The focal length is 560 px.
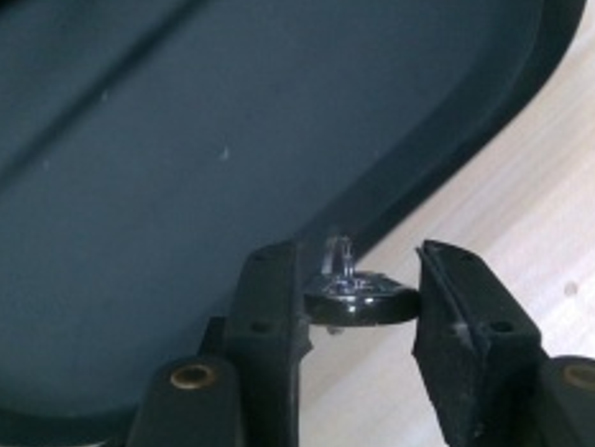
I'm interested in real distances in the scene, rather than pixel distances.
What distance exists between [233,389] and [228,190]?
150 millimetres

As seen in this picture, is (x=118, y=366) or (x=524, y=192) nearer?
(x=118, y=366)

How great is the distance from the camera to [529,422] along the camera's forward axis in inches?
2.89

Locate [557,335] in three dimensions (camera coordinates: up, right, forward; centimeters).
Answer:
(-4.8, 11.1, 23.2)

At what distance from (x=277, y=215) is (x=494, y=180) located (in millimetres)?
91

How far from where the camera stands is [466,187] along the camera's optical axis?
0.741ft

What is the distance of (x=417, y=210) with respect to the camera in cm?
22.3

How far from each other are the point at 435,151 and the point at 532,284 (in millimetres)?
70

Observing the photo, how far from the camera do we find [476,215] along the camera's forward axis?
227mm

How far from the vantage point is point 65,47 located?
204 millimetres

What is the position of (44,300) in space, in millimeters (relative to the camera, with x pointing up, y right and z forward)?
(-28, -93, 204)

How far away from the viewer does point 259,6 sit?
214 millimetres

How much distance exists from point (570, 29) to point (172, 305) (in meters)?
0.182

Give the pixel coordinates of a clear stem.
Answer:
(358,295)

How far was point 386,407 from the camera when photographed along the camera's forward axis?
22.2 centimetres

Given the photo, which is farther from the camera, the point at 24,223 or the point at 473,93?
the point at 473,93

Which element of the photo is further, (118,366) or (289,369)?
(118,366)

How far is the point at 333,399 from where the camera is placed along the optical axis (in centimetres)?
21.9
